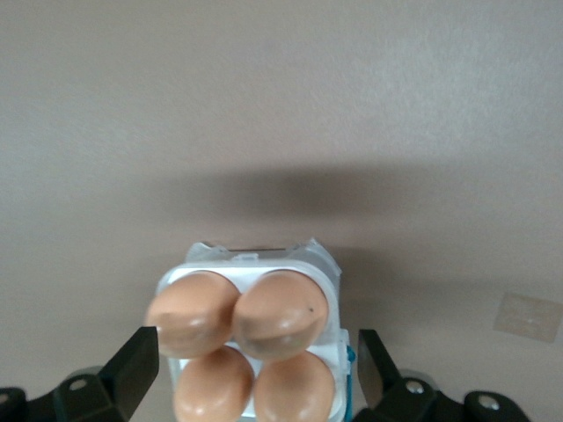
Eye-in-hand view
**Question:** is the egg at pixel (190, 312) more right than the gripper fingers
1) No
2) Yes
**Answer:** 1) No

